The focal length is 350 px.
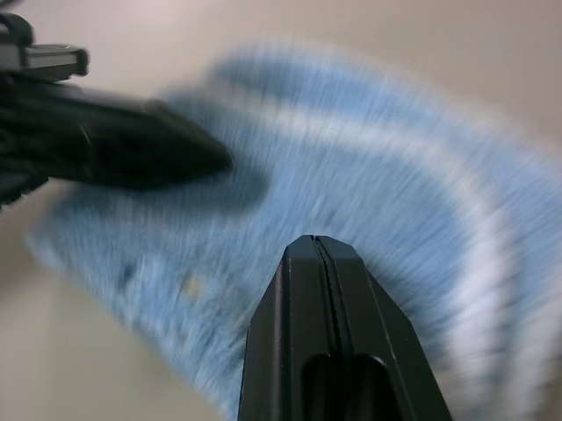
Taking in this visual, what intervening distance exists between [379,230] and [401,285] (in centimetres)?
1.8

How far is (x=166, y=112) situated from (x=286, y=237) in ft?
0.196

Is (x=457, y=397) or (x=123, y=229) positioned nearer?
(x=457, y=397)

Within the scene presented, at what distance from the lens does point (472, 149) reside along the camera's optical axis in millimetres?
111

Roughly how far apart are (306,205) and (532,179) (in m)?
0.067

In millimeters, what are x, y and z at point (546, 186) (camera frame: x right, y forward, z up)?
(78, 99, 7)

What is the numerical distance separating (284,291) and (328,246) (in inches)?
0.89

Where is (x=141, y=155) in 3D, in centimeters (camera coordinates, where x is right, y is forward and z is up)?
(-4.4, 11.3, 1.8)

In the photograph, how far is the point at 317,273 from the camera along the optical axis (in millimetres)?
72

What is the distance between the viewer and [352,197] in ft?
0.365

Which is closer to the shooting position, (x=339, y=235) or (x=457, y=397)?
(x=457, y=397)

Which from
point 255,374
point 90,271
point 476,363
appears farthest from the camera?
point 90,271

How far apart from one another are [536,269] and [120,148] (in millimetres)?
128

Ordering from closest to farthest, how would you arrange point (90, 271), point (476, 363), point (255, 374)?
1. point (255, 374)
2. point (476, 363)
3. point (90, 271)

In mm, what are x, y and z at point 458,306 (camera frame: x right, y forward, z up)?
(46, 88, -25)

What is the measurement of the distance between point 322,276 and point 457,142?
0.074 meters

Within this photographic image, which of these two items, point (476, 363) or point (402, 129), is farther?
point (402, 129)

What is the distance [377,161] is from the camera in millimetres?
117

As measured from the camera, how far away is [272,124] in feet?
0.447

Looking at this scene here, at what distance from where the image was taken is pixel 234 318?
88 mm

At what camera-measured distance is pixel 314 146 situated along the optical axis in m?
0.126

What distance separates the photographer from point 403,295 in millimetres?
92

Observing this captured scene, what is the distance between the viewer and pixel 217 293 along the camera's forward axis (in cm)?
9.6
